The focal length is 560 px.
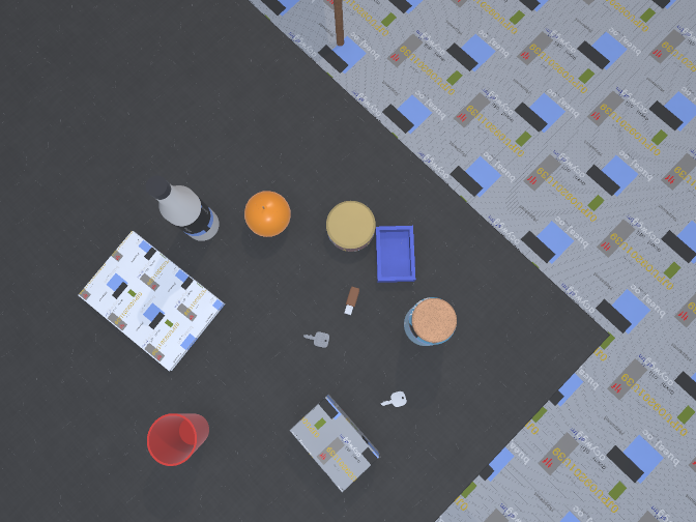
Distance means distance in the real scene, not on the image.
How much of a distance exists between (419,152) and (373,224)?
1077mm

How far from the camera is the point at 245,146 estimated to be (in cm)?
102.6

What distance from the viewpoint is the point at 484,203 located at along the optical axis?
1.933 meters

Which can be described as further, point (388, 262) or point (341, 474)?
point (388, 262)

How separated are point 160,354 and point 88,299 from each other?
6.38 inches

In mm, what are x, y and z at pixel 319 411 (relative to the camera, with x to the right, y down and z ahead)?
(-45, 238, 883)

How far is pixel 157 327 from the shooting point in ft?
3.149

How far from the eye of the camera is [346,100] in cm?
103.6

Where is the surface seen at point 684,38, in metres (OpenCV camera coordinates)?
(1.199, -0.793, 2.018)

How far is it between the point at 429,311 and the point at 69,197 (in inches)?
26.87

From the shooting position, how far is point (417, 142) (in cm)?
197.5

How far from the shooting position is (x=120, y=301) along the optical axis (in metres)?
0.969

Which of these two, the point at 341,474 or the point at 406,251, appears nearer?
the point at 341,474

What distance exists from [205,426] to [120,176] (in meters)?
0.476

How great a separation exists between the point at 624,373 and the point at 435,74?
3.940ft

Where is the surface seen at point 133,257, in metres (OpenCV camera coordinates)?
(-0.379, -0.006, 0.982)

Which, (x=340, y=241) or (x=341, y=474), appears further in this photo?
(x=340, y=241)

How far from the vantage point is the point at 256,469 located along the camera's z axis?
0.930 meters

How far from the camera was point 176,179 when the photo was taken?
3.340ft

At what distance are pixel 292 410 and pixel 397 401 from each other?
177 mm

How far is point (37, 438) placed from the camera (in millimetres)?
946
